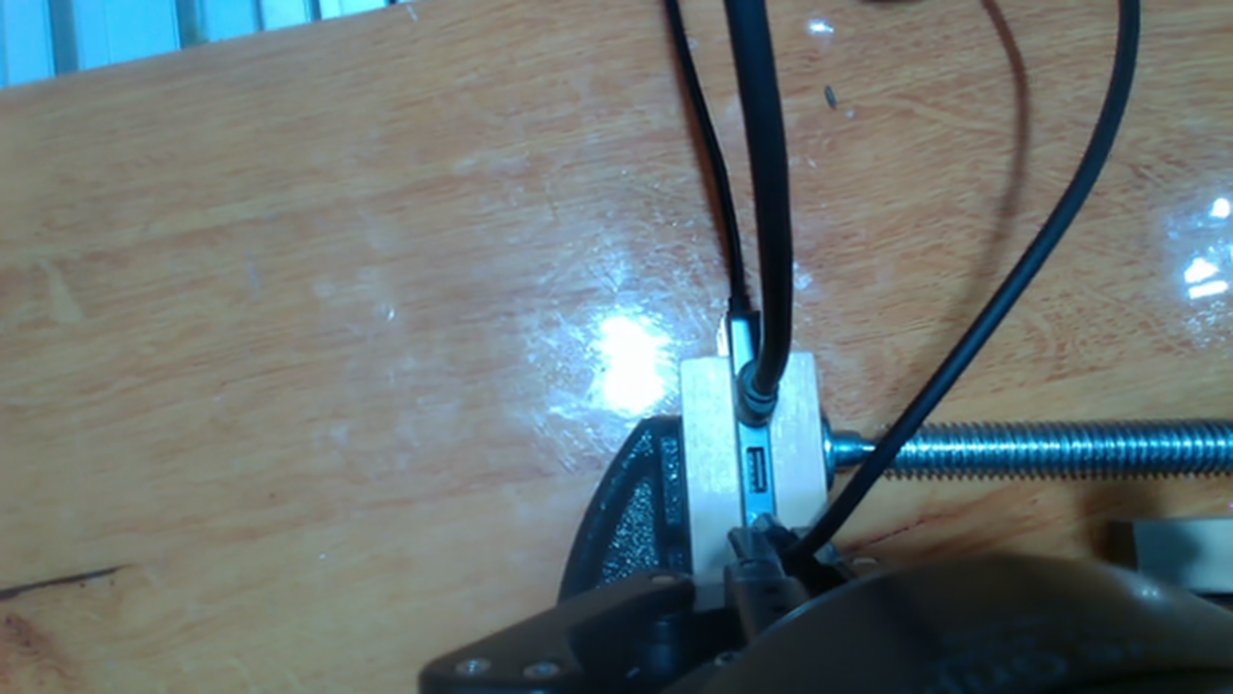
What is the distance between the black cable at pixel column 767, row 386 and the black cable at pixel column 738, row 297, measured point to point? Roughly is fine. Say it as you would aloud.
sixty-five millimetres
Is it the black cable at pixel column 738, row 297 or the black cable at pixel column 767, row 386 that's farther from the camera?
the black cable at pixel column 738, row 297
